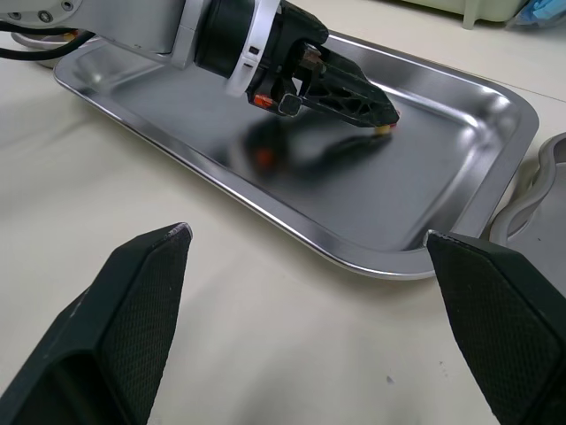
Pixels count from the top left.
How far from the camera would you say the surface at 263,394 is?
12.2 centimetres
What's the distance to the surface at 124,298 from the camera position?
6.1 centimetres
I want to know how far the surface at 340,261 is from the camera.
14.2 centimetres
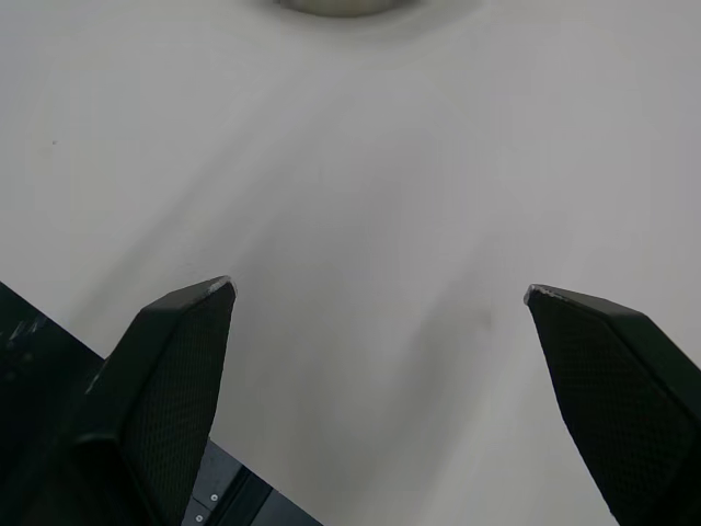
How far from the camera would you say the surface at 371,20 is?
17.1 centimetres
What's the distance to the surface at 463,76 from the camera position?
17.1 centimetres
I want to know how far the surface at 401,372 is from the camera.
14.3 centimetres
